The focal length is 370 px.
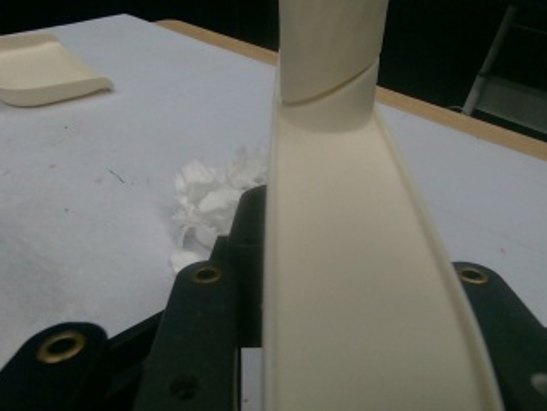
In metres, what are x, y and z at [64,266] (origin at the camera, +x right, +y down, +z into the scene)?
(-0.123, 0.036, 0.223)

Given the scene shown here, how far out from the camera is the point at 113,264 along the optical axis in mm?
227

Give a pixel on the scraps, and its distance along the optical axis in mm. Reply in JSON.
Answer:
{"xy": [212, 201], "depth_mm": 230}

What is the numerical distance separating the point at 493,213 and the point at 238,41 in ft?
1.596

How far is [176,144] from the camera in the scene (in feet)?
1.098

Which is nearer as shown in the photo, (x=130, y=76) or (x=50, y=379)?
(x=50, y=379)

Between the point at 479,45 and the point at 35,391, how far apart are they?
1.744 m

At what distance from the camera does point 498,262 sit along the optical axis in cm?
24.9

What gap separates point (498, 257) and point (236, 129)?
0.249m

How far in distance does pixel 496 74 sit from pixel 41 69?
5.098 feet

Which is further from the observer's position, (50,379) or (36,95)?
(36,95)

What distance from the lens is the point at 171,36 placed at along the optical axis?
0.565 metres

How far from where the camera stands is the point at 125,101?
39.1 centimetres

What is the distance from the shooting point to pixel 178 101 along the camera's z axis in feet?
1.314

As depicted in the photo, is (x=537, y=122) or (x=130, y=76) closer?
(x=130, y=76)

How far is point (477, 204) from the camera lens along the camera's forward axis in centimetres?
29.8

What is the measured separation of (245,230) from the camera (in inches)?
3.49

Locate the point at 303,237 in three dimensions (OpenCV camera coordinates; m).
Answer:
(0.007, 0.007, 0.080)
